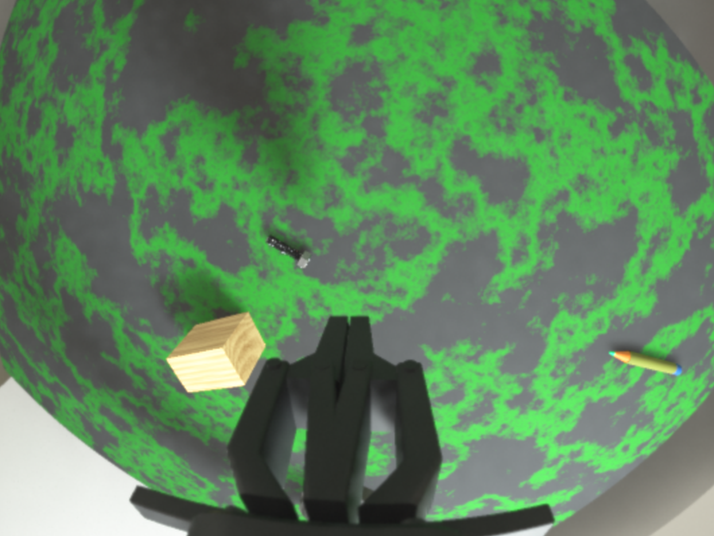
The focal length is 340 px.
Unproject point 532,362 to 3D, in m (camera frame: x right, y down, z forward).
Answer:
(0.124, 0.068, 0.210)

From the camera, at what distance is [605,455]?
251 mm

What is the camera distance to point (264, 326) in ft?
0.713

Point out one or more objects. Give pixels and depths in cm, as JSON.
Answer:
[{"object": "pen", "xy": [647, 361], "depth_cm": 19.1}, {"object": "bolt", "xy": [288, 251], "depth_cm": 18.8}, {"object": "block", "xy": [217, 353], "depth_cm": 17.8}]

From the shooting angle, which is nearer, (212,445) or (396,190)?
(396,190)

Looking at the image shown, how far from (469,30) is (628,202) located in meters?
0.142

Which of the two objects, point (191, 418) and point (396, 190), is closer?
point (396, 190)

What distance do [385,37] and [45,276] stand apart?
0.354 metres

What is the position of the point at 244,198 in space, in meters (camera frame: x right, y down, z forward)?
(-0.066, -0.040, 0.186)

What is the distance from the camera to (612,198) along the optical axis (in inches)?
6.34

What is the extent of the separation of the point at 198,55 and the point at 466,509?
0.467 metres

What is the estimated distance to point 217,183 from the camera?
0.602 feet

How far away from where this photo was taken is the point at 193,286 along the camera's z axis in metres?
0.212

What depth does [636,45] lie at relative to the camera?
121 mm

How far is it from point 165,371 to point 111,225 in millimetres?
128

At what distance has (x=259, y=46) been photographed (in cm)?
15.2

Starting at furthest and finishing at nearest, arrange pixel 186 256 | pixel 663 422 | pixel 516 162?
pixel 663 422 → pixel 186 256 → pixel 516 162

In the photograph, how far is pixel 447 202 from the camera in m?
0.175
